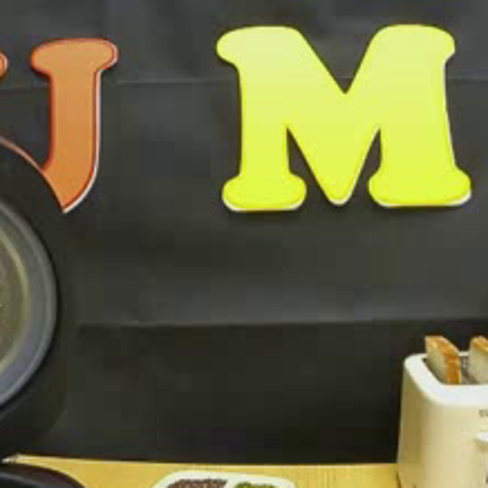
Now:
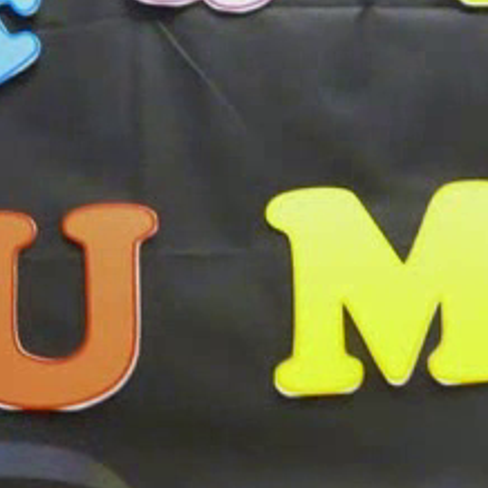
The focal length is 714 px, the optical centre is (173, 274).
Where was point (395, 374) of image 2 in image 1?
[336, 194]
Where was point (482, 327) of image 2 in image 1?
[419, 155]
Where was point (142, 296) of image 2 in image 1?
[101, 119]
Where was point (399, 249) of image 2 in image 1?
[341, 82]
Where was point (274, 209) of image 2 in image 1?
[224, 44]
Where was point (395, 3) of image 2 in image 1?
out of view
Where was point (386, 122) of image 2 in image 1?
out of view
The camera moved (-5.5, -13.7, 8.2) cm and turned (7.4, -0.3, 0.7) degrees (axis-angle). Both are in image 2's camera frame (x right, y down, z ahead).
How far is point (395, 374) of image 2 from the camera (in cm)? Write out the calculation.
Match in image 1: (336, 194)
Lens distortion: too large to triangulate
Depth by eye ≈ 84.1 cm
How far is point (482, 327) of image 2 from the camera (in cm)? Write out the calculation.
Match in image 1: (419, 155)
Lens distortion: too large to triangulate
Depth by eye ≈ 83.2 cm
